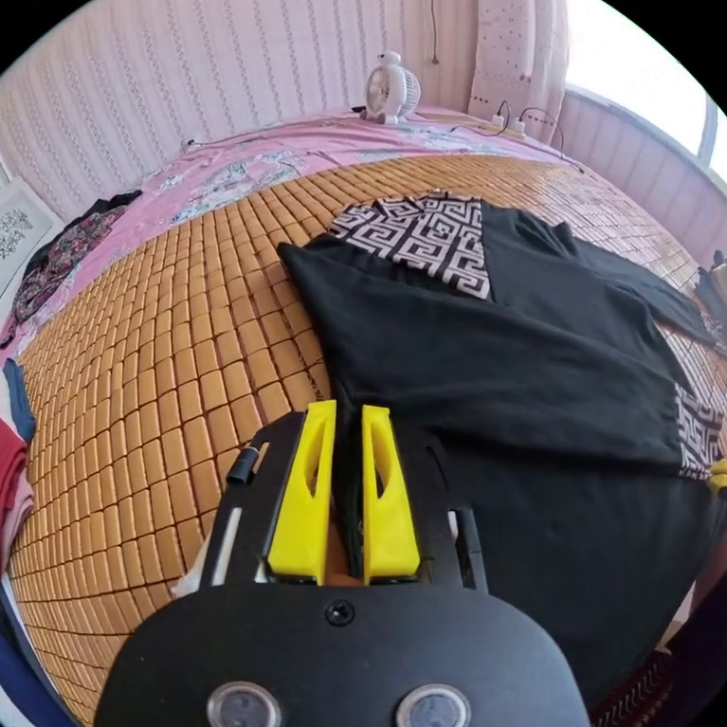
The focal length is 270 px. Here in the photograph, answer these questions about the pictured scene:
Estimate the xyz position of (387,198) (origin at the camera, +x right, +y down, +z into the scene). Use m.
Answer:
(0.044, -0.291, 0.428)

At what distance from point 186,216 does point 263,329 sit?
1.628 ft

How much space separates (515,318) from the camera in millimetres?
274

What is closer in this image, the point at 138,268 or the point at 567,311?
the point at 567,311

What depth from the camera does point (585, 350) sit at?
0.25 m

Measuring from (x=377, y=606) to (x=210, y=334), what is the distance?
12.41 inches

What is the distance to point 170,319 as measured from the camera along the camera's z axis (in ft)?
0.99

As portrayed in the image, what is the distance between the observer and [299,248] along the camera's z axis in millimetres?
335

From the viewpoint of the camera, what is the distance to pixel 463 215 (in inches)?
15.11

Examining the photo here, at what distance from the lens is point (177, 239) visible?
443 mm

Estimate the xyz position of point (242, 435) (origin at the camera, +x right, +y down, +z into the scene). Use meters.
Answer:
(-0.109, 0.062, 0.218)

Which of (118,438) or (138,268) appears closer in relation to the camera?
(118,438)

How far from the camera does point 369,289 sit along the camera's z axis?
0.30 metres

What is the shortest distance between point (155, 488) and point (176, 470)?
0.102 ft

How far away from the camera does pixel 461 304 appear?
28.4 centimetres

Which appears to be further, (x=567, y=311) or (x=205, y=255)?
(x=205, y=255)

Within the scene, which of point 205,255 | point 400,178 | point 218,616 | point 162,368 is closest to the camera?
point 218,616

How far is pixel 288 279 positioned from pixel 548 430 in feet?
1.10

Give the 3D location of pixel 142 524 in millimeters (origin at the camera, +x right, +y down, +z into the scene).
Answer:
(-210, 144, 167)

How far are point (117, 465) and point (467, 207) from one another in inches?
23.88

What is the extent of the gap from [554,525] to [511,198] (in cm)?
59.9

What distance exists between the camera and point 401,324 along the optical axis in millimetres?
271

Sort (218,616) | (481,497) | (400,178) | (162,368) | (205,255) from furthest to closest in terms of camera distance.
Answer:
(400,178), (205,255), (162,368), (481,497), (218,616)
